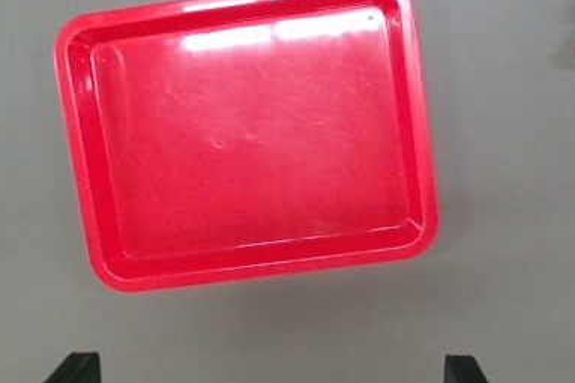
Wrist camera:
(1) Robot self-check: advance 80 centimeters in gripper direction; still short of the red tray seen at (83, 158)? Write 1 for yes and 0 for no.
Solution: 0
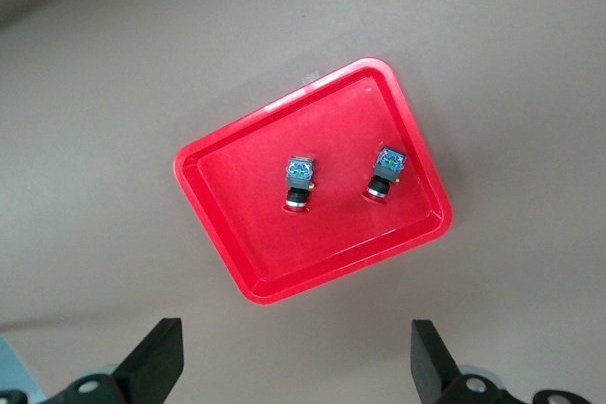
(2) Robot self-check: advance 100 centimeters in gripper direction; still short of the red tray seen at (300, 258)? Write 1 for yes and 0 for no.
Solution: 0
